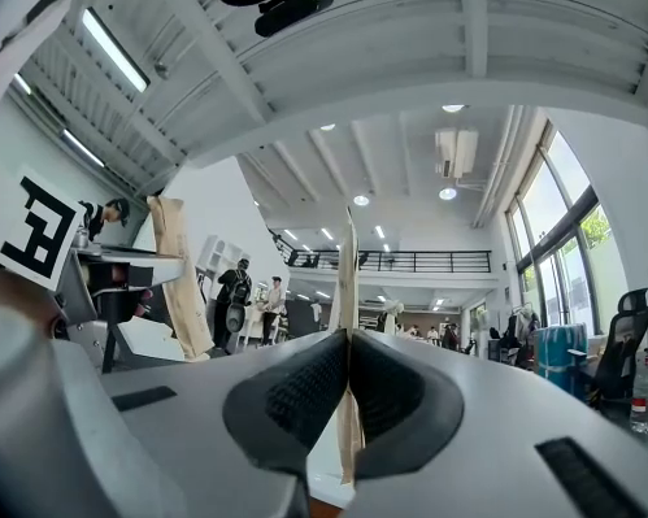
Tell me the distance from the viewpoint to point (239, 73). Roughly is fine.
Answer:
120 centimeters
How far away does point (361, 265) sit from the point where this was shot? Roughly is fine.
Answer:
687 centimeters
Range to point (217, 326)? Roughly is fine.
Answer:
305 centimeters
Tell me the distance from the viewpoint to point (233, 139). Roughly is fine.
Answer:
177 centimeters
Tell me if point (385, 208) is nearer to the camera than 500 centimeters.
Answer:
no
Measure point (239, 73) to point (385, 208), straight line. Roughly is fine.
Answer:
620 centimeters
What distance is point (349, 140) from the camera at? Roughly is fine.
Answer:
508 centimeters
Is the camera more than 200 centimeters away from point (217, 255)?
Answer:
yes
